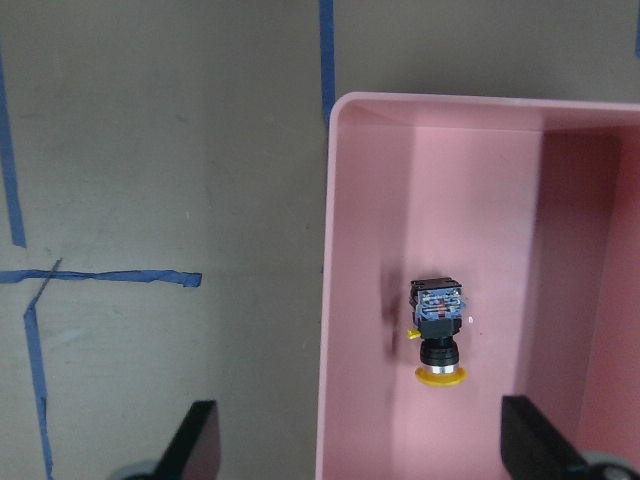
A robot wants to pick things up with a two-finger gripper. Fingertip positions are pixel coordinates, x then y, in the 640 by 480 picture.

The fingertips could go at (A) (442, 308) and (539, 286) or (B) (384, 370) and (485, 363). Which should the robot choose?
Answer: B

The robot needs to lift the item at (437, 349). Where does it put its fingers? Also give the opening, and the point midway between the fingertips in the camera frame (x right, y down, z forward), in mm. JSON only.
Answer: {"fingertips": [[390, 328], [467, 322]], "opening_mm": 61, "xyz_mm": [85, 66, 365]}

